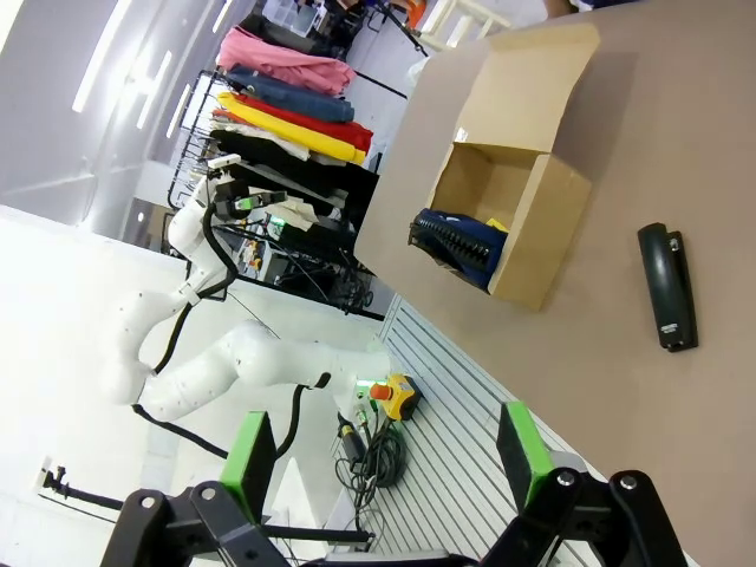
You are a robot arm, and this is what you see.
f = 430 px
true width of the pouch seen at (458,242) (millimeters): 71
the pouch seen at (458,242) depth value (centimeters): 52
